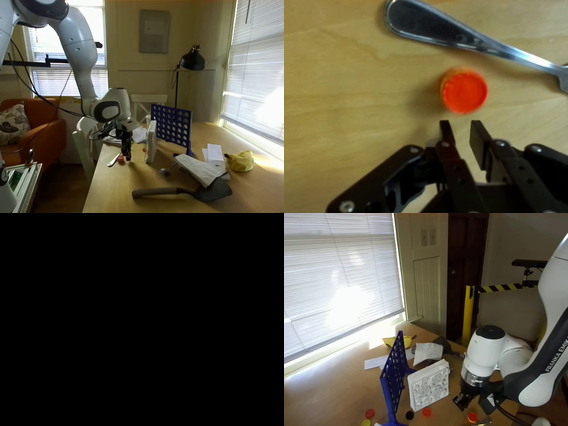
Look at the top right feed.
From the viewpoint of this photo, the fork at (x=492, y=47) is 0.150m away.
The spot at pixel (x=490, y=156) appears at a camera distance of 0.128m.
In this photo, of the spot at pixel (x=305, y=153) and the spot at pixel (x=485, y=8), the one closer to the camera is the spot at pixel (x=485, y=8).
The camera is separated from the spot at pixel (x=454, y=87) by 0.158m.
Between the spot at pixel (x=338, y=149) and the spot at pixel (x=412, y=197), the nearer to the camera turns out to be the spot at pixel (x=412, y=197).
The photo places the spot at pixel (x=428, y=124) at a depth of 0.179m.
